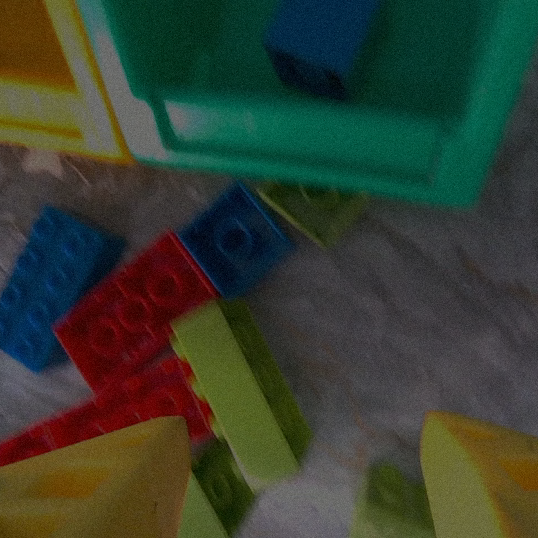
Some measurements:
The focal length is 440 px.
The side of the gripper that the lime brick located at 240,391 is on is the left.
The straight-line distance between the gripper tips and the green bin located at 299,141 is 9 cm.
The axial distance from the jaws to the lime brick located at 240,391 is 5 cm.
